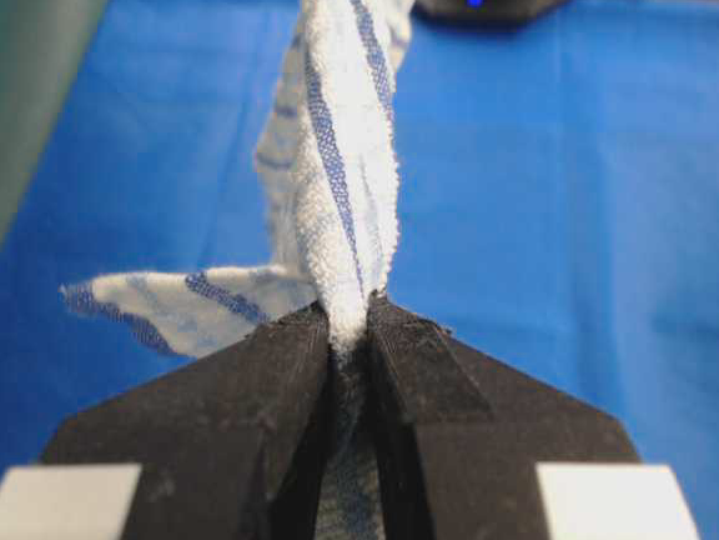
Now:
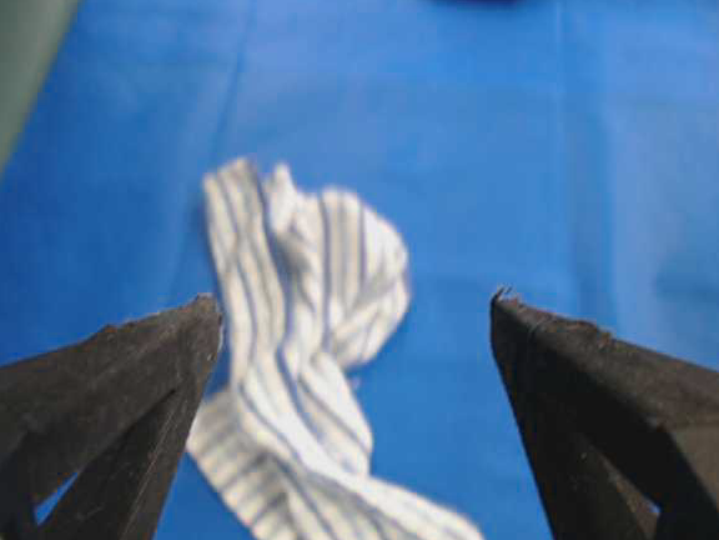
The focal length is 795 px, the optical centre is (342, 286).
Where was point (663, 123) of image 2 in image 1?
[662, 160]
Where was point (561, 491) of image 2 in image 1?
on the gripper
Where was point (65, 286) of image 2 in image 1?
[77, 325]
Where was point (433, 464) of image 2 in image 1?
hidden
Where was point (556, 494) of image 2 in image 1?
on the gripper
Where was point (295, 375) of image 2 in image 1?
hidden
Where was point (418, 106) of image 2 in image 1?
[422, 145]
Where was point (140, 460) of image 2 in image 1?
on the gripper
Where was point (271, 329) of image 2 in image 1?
hidden
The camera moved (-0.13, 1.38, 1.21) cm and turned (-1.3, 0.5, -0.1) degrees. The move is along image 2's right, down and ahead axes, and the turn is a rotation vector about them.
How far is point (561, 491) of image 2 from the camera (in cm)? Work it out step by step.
Same point in image 1: it moves with the camera, so can't triangulate
Estimated depth ≈ 12.8 cm
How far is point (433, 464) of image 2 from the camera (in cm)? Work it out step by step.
Same point in image 1: hidden, so can't triangulate
Estimated depth ≈ 48.0 cm
